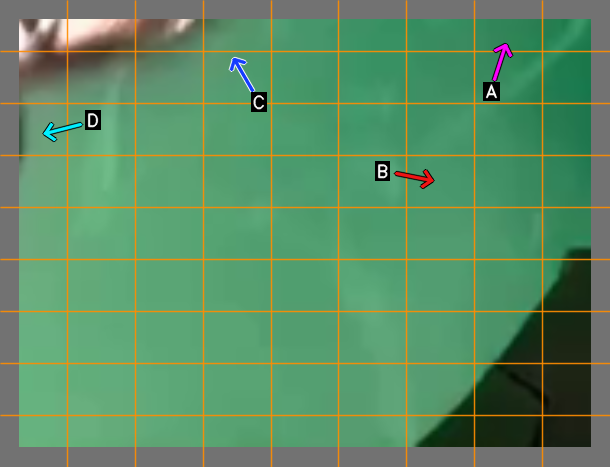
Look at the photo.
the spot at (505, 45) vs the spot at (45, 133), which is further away spot at (45, 133)
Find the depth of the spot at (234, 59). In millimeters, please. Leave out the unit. 143
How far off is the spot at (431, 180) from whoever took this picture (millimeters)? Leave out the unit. 141
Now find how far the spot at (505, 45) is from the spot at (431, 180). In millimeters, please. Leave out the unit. 24
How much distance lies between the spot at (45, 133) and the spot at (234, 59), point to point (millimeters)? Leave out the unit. 34
